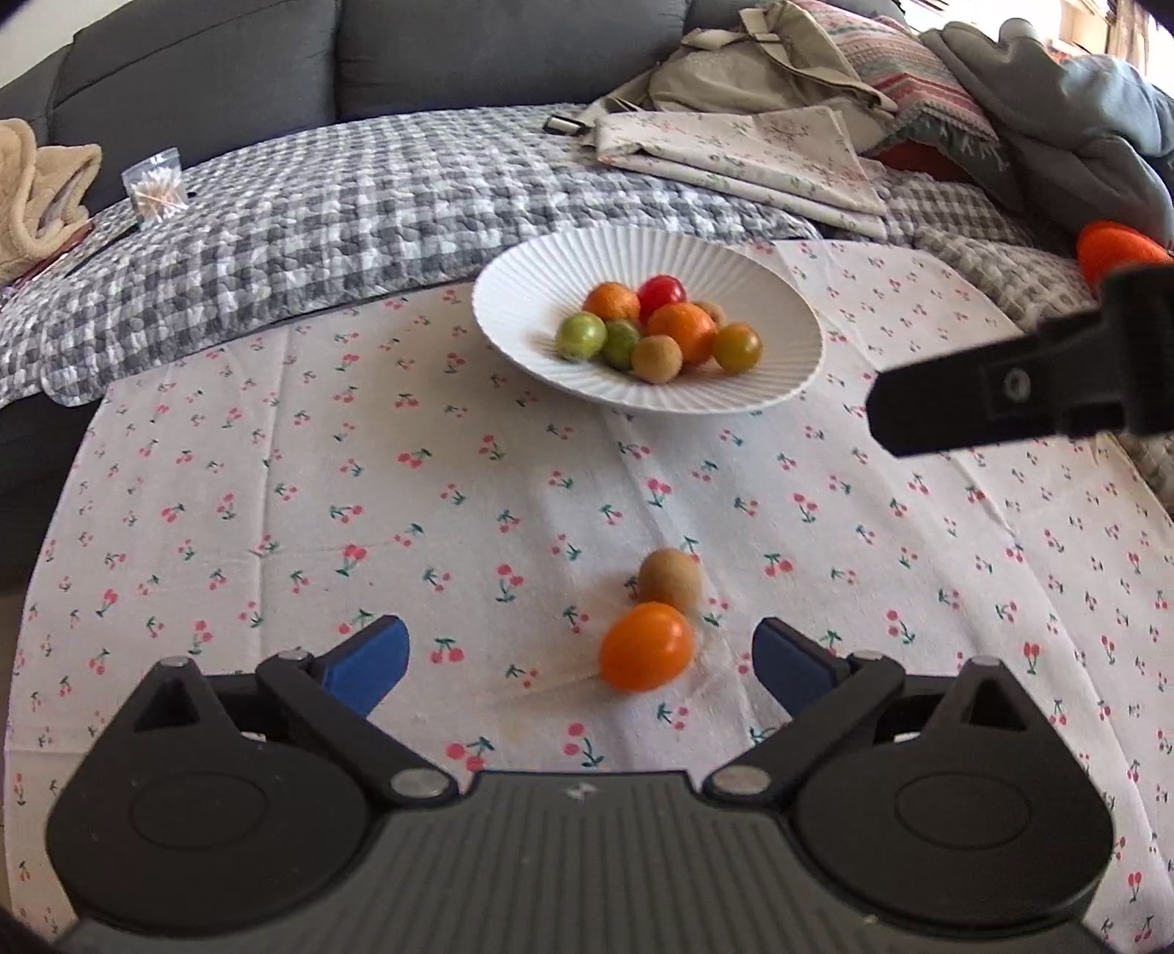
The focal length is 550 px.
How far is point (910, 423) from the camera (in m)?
0.088
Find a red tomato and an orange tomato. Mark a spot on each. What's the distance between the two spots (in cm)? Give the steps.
Red tomato: pixel (662, 289), depth ~ 33.0 cm
Orange tomato: pixel (650, 647), depth ~ 19.3 cm
Difference across the image ~ 18.8 cm
Depth difference = 33.0 - 19.3 = 13.7 cm
Distance = sqrt(difference across the image**2 + depth difference**2) = sqrt(18.8**2 + 13.7**2) = 23.3 cm
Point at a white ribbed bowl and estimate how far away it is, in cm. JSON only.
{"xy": [540, 282], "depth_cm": 34.8}
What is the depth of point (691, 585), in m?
0.220
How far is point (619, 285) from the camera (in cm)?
32.4
